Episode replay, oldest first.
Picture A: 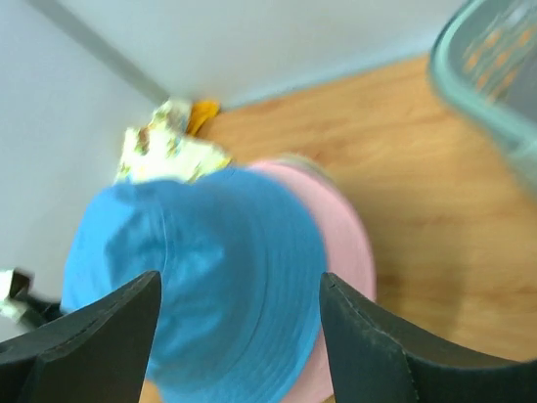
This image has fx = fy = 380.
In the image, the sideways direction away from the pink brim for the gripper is left.
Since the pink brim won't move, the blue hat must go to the right in the image to meet it.
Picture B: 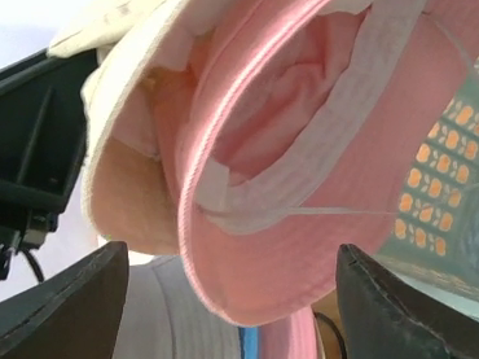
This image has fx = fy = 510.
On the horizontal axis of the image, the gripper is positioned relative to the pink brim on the left.
